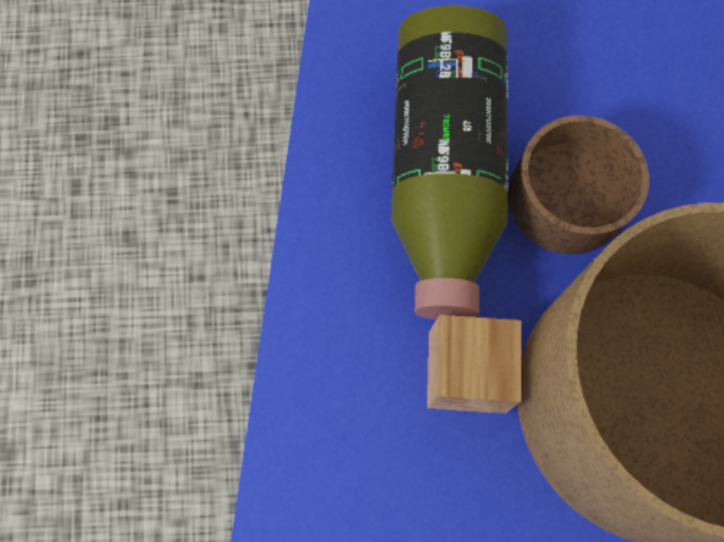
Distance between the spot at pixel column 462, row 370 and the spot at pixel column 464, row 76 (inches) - 5 inches
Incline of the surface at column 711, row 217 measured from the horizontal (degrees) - 89 degrees
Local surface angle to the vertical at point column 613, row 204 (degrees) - 89 degrees
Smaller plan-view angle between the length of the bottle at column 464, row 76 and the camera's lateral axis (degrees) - 87 degrees
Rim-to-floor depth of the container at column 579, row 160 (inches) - 1 inch
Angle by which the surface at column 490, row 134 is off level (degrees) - 35 degrees
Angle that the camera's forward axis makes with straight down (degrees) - 16 degrees
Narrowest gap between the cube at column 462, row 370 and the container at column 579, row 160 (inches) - 2 inches
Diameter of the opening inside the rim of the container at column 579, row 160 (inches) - 2 inches
